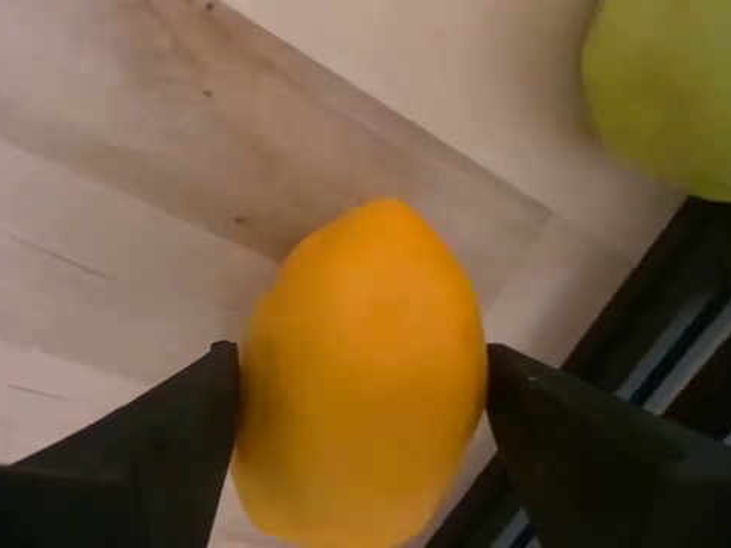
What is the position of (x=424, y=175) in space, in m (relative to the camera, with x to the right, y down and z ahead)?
(0.014, -0.024, 0.122)

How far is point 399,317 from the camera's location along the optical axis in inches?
3.59

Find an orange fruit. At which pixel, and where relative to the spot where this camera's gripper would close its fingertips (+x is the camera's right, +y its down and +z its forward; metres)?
(363, 382), offset (-0.001, 0.000, -0.020)

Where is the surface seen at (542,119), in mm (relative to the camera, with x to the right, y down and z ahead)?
(43, -38, 125)

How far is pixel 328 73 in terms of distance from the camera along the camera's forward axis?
10.7cm

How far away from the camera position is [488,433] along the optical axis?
0.526ft

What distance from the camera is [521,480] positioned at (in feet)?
0.305

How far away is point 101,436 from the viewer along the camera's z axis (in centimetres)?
6.1

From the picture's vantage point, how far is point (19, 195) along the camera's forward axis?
0.098 meters

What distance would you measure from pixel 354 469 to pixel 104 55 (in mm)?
94

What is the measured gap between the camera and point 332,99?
0.109 m

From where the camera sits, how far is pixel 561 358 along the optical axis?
0.157 metres

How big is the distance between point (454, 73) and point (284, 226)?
0.052m

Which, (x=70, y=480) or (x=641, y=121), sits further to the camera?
(x=641, y=121)

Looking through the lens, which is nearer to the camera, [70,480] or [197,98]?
[70,480]

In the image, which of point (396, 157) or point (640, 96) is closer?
point (640, 96)

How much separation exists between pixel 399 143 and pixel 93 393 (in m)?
0.098

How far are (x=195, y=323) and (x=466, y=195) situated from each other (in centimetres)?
7.5
